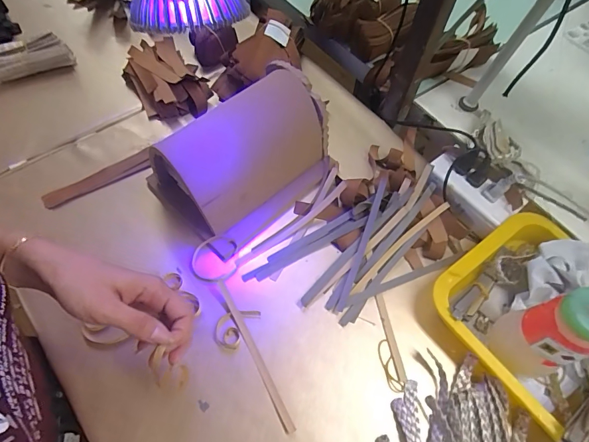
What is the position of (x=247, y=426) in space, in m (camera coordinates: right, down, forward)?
(-0.047, 0.205, 0.374)

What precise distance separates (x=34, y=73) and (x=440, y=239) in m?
0.644

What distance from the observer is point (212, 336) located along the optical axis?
41.0 centimetres

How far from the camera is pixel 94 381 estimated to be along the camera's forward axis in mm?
390

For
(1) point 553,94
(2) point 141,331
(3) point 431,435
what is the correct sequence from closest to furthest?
(2) point 141,331 → (3) point 431,435 → (1) point 553,94

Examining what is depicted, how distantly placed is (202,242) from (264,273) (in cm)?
8.6

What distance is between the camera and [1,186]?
19.09 inches

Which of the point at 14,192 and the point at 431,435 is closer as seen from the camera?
the point at 431,435

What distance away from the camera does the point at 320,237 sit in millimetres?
473

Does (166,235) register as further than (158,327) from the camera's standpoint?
Yes

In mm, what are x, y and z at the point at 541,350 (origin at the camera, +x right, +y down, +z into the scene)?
(230, 120, 349)

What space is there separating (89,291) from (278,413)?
0.218m

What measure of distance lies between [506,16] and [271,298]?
76.4 cm

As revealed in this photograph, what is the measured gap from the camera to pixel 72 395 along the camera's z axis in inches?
15.12

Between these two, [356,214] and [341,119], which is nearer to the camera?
[356,214]

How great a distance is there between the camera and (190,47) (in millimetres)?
619

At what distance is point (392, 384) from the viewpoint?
1.305 feet

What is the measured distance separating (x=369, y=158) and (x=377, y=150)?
0.050 feet

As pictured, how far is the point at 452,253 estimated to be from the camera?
0.473m

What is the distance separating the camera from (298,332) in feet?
1.380

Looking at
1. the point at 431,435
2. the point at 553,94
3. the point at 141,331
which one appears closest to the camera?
the point at 141,331

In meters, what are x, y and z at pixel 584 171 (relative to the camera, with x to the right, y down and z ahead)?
(0.385, -0.066, 0.499)

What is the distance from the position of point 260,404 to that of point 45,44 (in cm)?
61.8
